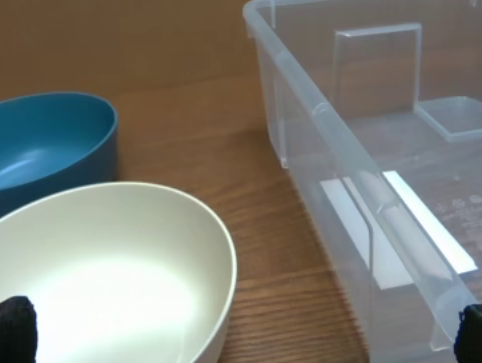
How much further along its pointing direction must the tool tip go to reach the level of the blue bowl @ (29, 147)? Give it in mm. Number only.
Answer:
333
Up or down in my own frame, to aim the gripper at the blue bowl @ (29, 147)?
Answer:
down
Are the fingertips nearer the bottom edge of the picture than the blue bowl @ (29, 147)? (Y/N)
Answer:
Y
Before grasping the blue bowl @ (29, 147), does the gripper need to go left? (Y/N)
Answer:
Y
